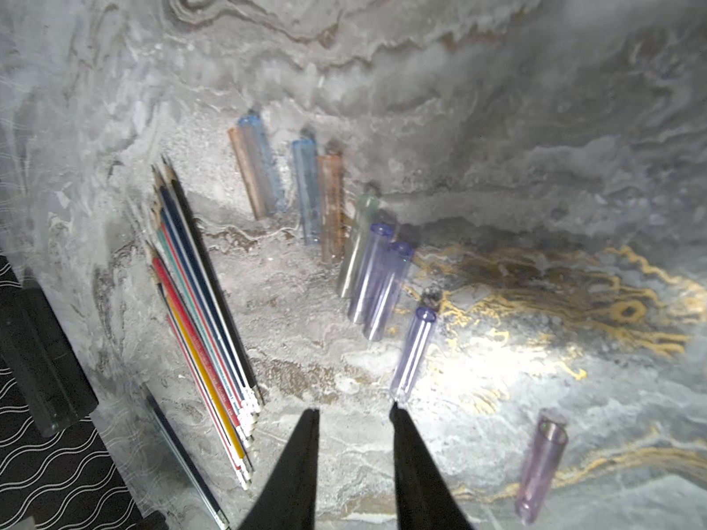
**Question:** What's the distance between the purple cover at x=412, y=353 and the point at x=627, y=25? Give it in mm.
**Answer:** Straight line: 128 millimeters.

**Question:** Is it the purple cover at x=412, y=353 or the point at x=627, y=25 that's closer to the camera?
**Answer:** The point at x=627, y=25, by the look of it.

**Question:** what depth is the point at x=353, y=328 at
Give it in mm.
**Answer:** Close to 160 millimeters.

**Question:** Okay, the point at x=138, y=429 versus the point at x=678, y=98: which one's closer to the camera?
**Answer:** The point at x=678, y=98, I think.

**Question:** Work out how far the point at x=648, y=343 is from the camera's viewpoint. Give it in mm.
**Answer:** It's about 92 millimeters away.

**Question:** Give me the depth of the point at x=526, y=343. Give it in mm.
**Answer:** Roughly 113 millimeters.

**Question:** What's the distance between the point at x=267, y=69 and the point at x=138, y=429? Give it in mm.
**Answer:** 514 millimeters or so.

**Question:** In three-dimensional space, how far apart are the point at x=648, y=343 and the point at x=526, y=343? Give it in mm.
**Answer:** About 34 millimeters apart.

